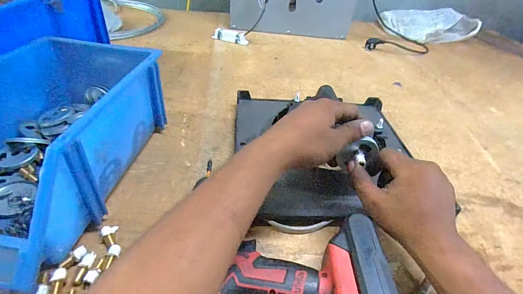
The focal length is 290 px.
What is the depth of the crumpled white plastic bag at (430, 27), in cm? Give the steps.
Opposite edges: (386, 25), (481, 21)
Real size ≈ 37.5 cm
Apparent size = √((481 − 386)² + (25 − 21)²) = 95 px
Distance from the camera = focal length × real size ÷ apparent size = 290 × 37.5 ÷ 95 = 114.5 cm
